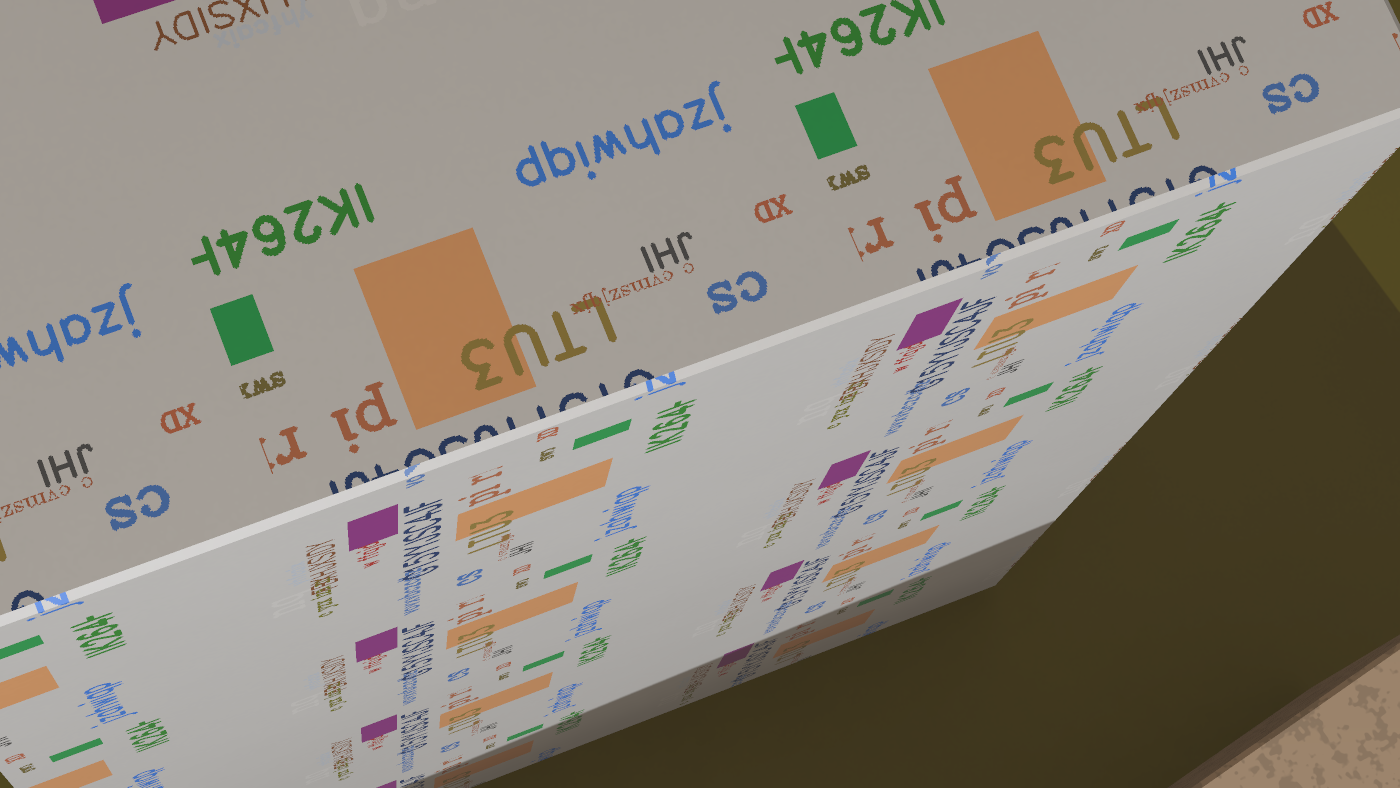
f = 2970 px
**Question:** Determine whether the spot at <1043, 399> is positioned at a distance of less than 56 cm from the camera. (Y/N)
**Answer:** Y.

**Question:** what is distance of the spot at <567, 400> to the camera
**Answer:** Close to 27.4 cm.

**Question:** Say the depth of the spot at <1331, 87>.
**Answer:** The depth is 29.0 cm.

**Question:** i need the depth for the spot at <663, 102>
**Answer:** 28.3 cm.

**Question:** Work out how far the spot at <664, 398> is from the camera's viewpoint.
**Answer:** 28.1 cm or so.

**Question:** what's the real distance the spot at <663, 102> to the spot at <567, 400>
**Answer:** Just about 3.1 cm.

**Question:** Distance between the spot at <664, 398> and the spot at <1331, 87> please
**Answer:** Close to 7.2 cm.

